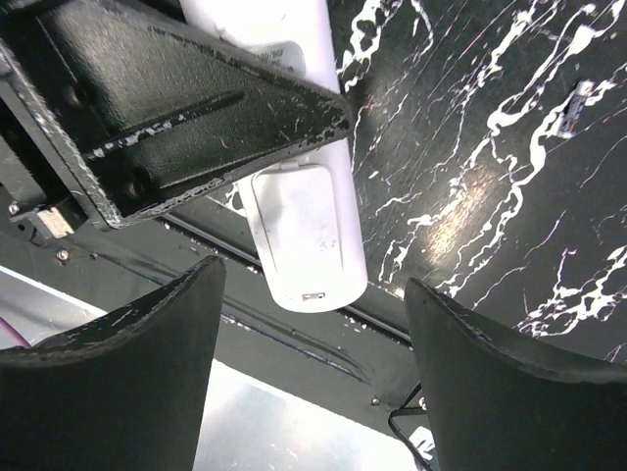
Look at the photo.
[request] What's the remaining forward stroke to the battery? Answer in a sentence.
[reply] For the fingertips to be even with the battery, the arm must advance 19.4 cm.
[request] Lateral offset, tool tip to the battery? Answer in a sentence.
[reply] Laterally, the battery lies away from the gripper tips by 20.7 cm to the right.
